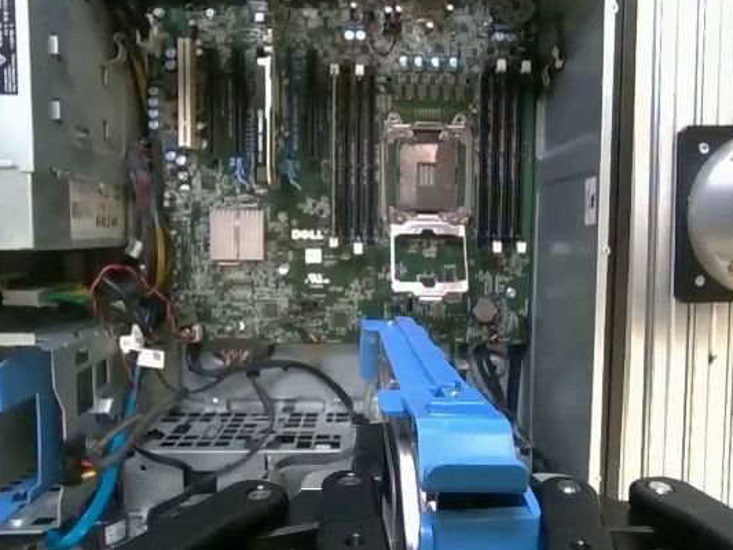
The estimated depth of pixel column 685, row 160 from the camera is 47.6 cm.
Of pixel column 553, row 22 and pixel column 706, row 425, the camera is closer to pixel column 553, row 22.
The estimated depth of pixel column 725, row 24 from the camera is 47.1 cm.
